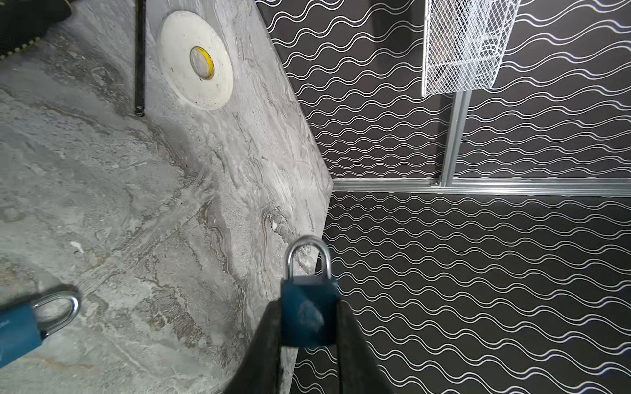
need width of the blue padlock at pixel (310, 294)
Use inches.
About 0.9 in.

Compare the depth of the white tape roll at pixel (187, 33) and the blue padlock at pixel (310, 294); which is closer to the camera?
The blue padlock.

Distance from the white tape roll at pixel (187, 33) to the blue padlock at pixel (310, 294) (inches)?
About 13.9 in.

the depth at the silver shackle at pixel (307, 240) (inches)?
About 3.7 in.

